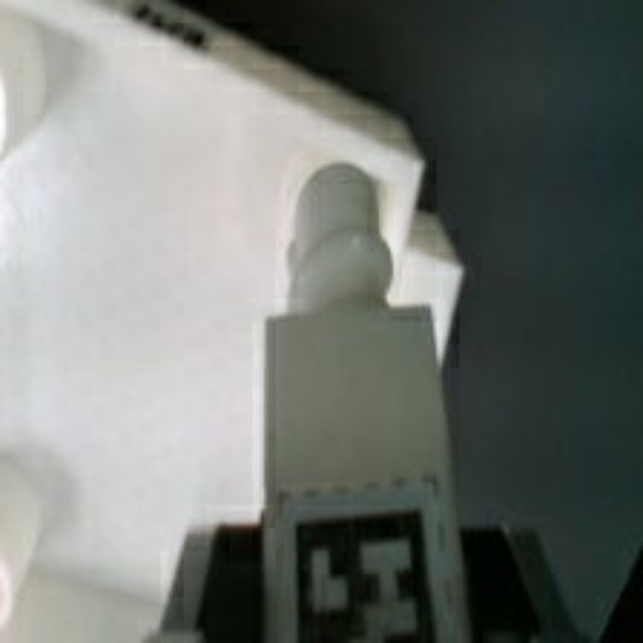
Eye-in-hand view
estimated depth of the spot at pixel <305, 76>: 16.4 centimeters
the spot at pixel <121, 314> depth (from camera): 18.2 centimeters
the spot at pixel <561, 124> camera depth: 18.1 centimeters
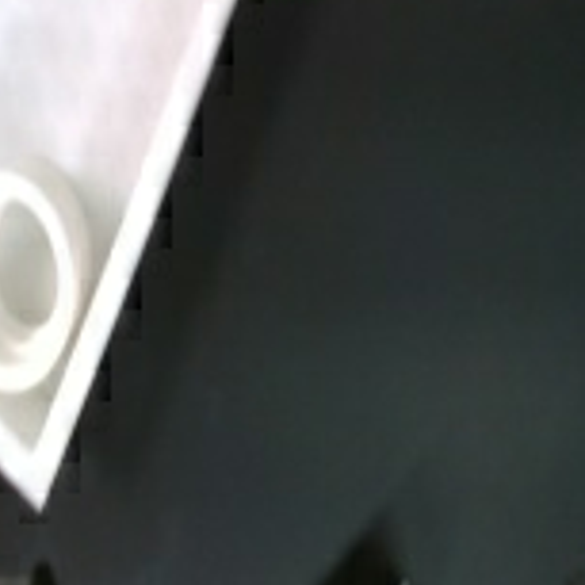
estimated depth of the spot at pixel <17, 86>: 17.5 centimeters
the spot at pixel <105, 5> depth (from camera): 17.7 centimeters
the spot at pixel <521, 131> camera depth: 20.3 centimeters
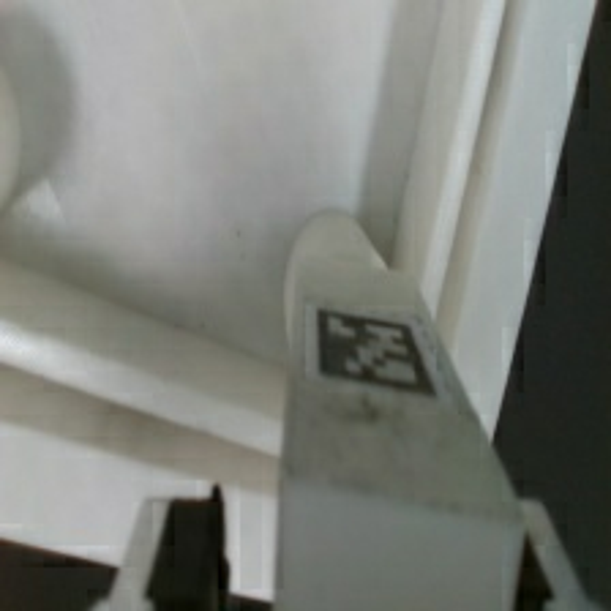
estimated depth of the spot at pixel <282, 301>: 14.9 centimeters
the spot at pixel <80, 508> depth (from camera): 12.3 centimeters
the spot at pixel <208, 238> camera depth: 14.2 centimeters
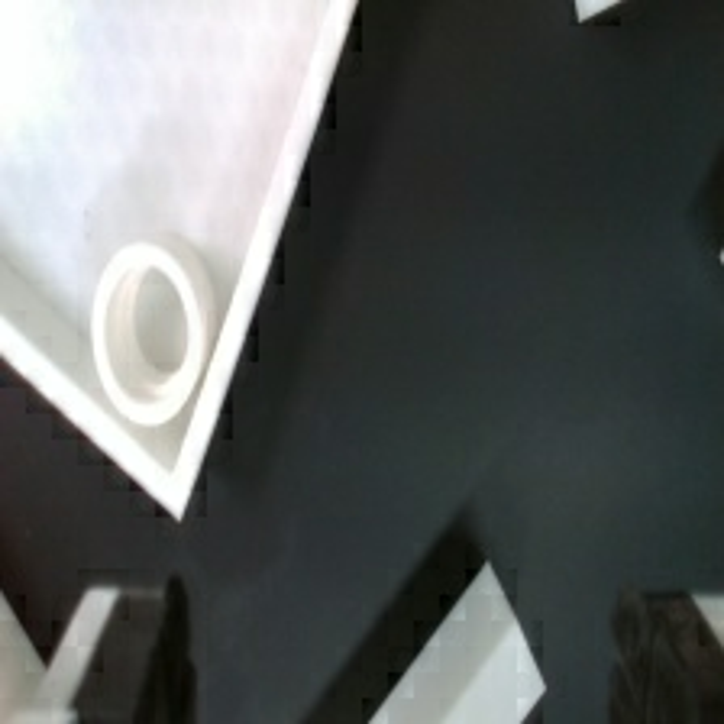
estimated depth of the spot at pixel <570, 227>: 20.6 centimeters
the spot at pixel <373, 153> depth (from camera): 19.1 centimeters
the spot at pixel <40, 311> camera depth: 17.7 centimeters
